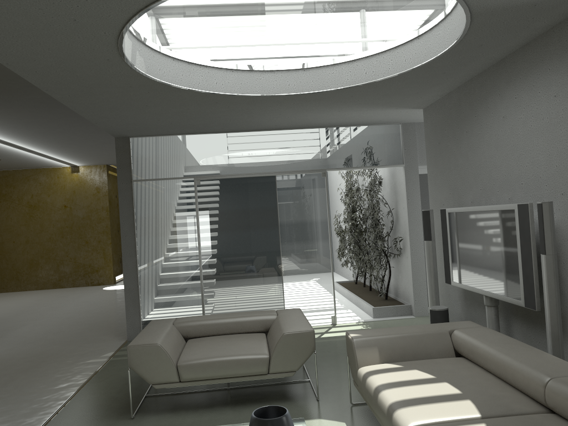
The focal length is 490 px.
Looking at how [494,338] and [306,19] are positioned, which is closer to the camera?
[494,338]

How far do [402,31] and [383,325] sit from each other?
12.4 ft

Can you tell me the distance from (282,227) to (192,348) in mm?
2748

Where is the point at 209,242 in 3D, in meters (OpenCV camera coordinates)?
(-1.00, 0.39, 6.56)

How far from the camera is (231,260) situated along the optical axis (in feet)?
21.6

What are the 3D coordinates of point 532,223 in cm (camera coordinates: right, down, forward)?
(178, 8, 352)

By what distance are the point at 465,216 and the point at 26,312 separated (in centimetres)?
859

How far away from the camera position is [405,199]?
687cm

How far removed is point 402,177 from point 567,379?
4.71 meters

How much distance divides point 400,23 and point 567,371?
278cm

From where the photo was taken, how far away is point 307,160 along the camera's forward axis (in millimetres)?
6731

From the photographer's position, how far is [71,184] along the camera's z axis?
44.0 feet

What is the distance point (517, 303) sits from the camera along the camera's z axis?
12.3 feet

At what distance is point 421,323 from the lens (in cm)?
641

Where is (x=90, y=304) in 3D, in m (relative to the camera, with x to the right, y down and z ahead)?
(-3.95, 1.87, 10.06)

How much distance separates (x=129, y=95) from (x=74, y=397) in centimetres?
278

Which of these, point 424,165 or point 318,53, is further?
point 424,165

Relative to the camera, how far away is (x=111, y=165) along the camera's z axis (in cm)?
1405

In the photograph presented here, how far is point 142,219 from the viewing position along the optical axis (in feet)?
21.5

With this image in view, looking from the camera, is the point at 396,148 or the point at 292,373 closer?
the point at 292,373

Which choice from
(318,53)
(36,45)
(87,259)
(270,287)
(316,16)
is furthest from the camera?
(87,259)

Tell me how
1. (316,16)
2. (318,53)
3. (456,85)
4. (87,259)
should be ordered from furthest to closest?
(87,259) → (456,85) → (318,53) → (316,16)

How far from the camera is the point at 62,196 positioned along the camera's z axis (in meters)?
13.4
